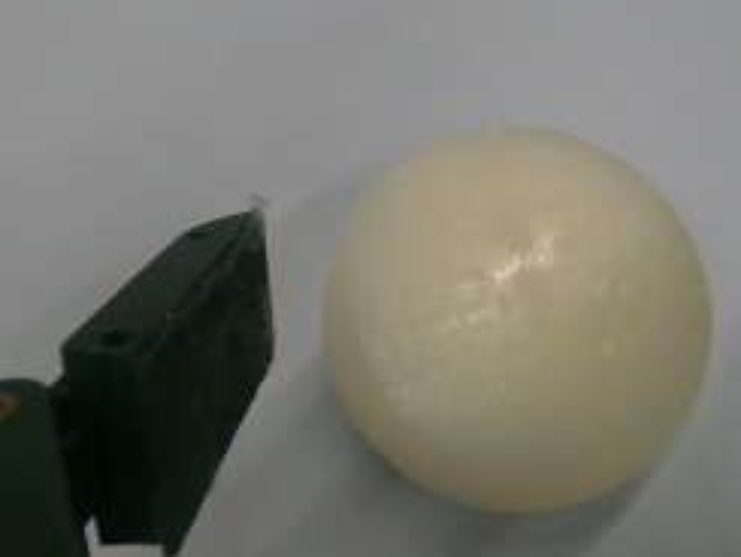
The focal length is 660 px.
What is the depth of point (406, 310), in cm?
10.2
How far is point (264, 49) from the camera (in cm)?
17.0
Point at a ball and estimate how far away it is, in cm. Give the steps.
Position in the image: (518, 310)
Edges: (325, 320), (709, 320)
Span in pixels = 709 − 325 = 384 px
True span ≈ 6.2 cm
Distance = focal length × true span / span in pixels = 660 × 6.2 / 384 = 10.7 cm
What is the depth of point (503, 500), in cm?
9.9
